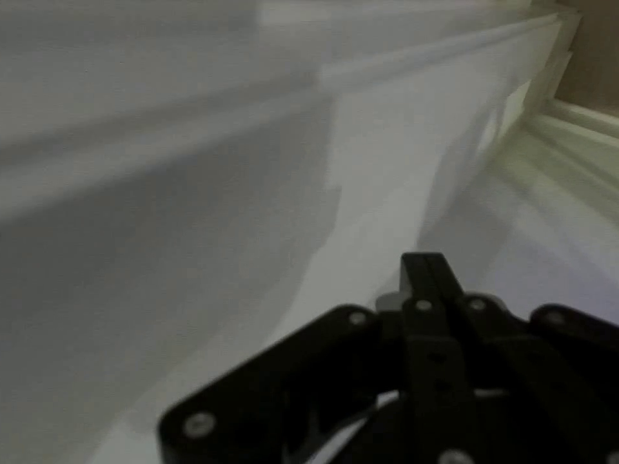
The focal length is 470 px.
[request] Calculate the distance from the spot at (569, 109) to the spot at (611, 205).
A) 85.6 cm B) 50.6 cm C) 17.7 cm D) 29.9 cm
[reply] B)
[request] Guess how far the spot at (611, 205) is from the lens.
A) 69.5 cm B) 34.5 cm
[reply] A)
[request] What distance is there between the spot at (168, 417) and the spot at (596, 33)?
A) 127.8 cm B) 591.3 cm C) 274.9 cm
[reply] A)
